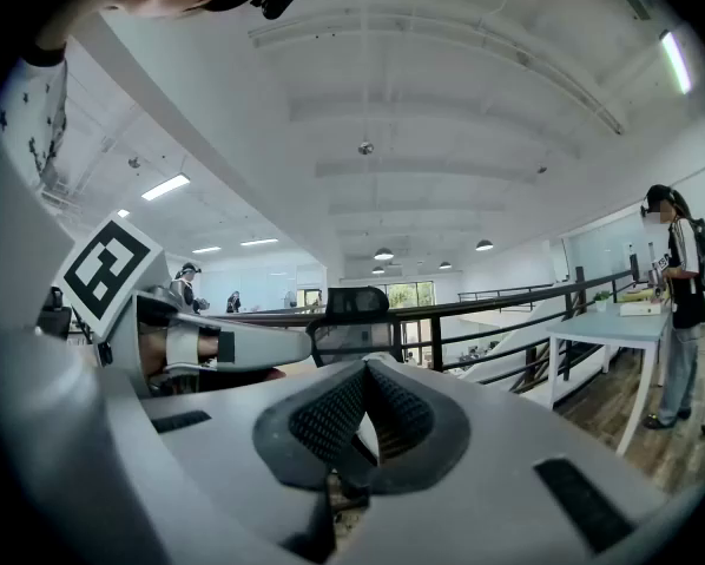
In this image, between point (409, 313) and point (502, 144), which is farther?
point (502, 144)

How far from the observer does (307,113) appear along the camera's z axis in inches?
76.19

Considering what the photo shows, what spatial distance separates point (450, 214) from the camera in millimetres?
4665

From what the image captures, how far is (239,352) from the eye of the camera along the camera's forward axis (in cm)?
11.7

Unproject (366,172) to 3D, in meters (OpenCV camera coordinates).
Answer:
(0.248, -2.202, 3.212)

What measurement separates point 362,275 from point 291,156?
16.927 ft

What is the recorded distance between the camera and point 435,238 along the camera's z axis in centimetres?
587.2

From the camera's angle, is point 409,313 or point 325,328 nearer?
point 325,328

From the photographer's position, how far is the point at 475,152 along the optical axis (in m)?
2.49

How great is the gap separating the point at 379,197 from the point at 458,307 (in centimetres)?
396.8

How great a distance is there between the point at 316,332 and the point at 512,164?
483.4cm

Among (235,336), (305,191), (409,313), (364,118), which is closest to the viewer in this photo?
(235,336)

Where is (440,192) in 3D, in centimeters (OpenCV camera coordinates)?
(221.5, -228.2, 390.6)

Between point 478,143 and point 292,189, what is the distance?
11.132 feet

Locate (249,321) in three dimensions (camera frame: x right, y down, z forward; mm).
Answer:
(-698, 265, 1116)

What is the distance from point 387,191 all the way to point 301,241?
2.42 meters

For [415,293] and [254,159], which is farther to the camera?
[415,293]

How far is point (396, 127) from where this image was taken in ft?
7.33

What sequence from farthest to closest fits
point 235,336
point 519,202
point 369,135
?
point 519,202 → point 369,135 → point 235,336

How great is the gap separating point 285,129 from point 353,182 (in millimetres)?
1948

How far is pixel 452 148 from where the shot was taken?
98.65 inches

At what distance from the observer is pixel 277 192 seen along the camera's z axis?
6.886 feet

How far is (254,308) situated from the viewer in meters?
4.97
